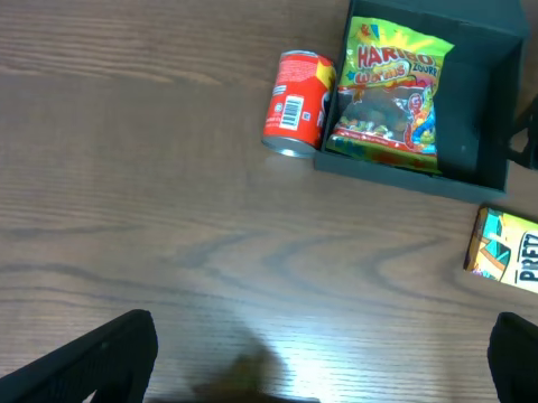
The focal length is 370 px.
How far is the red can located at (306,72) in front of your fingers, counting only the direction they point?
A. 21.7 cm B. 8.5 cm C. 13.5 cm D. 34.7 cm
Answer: D. 34.7 cm
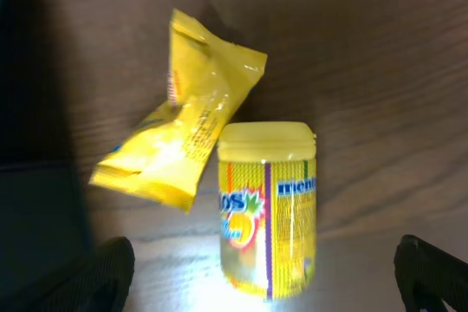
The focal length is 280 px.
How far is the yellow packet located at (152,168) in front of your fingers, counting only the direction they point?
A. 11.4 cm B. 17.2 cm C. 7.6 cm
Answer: C. 7.6 cm
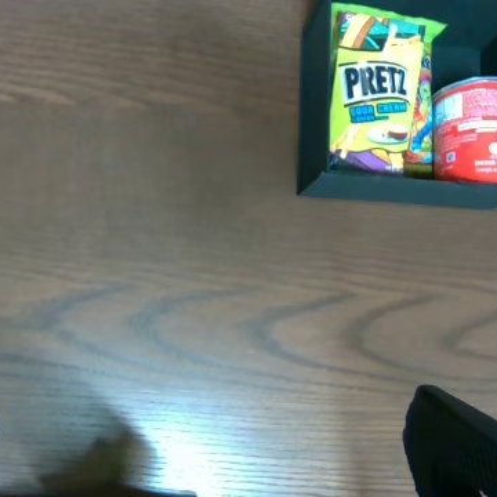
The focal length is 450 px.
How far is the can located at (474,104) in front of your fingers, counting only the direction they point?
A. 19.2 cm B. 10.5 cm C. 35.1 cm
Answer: C. 35.1 cm
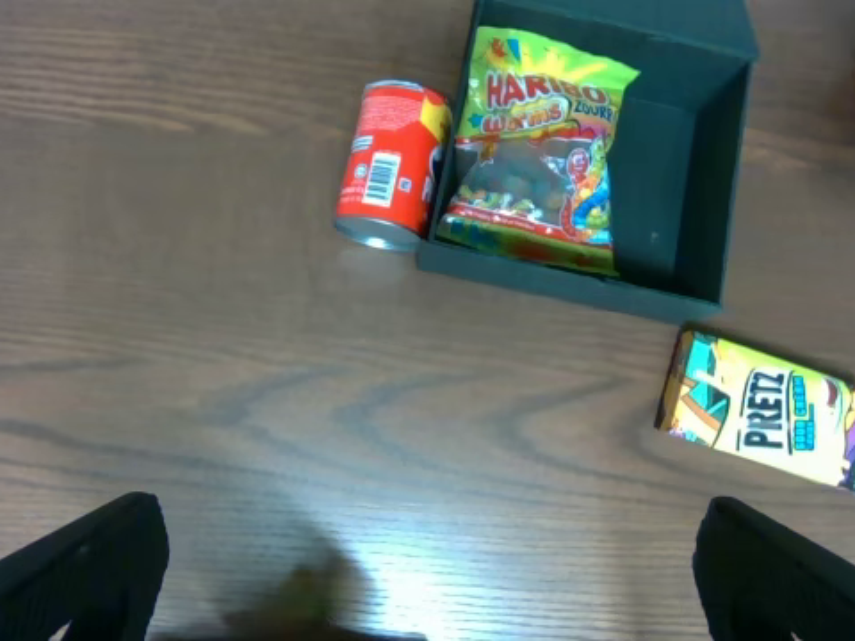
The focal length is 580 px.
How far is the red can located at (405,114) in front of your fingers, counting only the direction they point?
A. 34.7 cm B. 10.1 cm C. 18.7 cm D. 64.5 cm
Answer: A. 34.7 cm
